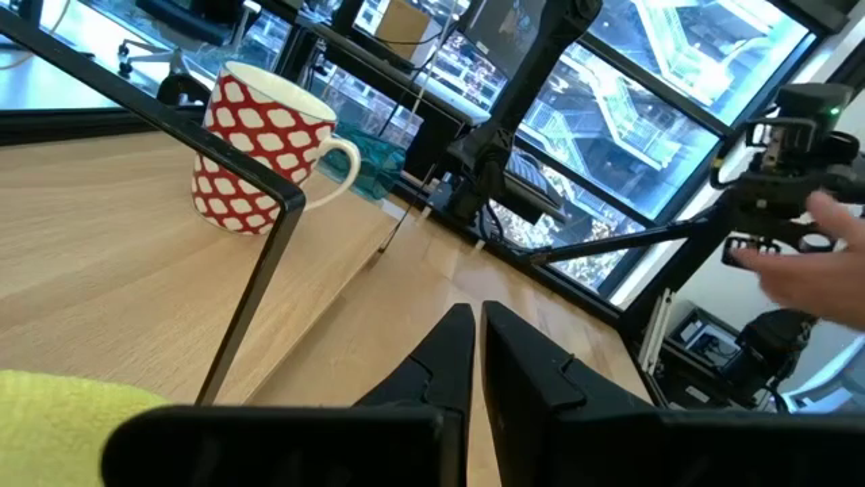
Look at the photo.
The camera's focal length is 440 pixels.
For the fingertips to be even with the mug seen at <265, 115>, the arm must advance 18.1cm.
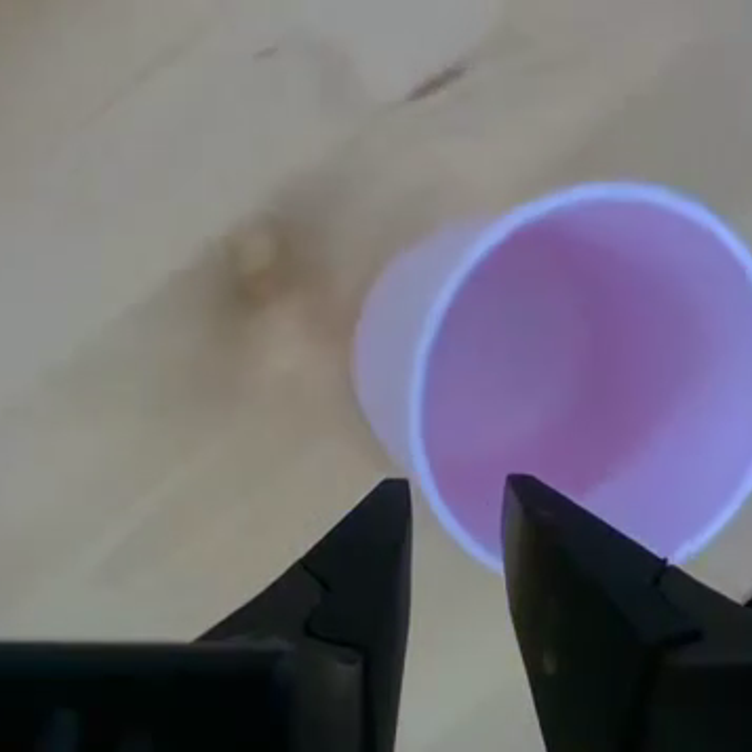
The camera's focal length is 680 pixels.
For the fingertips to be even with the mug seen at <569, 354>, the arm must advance 11.8cm.
